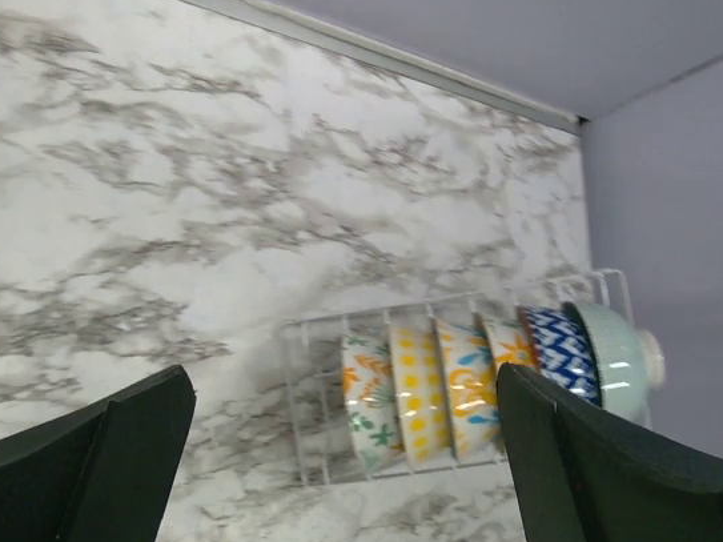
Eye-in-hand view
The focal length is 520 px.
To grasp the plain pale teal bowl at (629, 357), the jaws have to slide right.
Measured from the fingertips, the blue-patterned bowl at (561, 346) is 270 millimeters away.
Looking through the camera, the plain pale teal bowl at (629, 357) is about 380 millimeters away.
